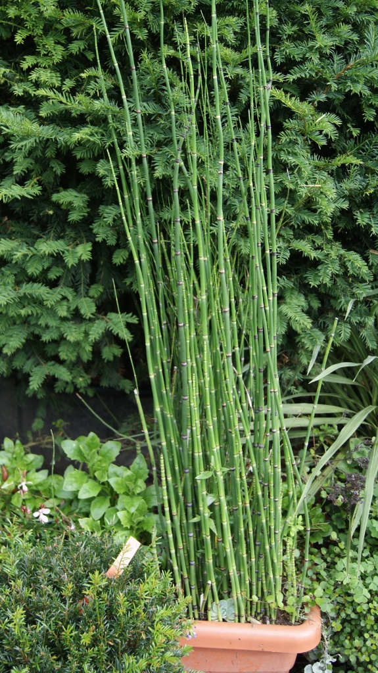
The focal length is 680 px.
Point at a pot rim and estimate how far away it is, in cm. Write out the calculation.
Pixel: (259, 635)
Opposite edges: (181, 639), (321, 633)
Apparent span = sqrt((321 - 181)^2 + (639 - 633)^2) = 140 px
True span: about 25.9 cm
Depth = focal length * true span / apparent span = 680 * 25.9 / 140 = 125.8 cm
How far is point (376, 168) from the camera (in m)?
1.47
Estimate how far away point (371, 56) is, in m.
1.39
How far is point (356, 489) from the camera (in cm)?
138.9
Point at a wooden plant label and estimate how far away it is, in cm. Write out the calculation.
Pixel: (123, 558)
Opposite edges: (110, 577), (137, 539)
Apparent span = sqrt((137 - 110)^2 + (577 - 539)^2) = 47 px
True span: about 7.9 cm
Depth = focal length * true span / apparent span = 680 * 7.9 / 47 = 114.3 cm
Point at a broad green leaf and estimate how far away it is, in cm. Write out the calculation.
Pixel: (336, 447)
Opposite edges: (296, 510), (371, 405)
Apparent span = sqrt((371 - 296)^2 + (510 - 405)^2) = 129 px
True span: about 28.1 cm
Depth = focal length * true span / apparent span = 680 * 28.1 / 129 = 148.1 cm
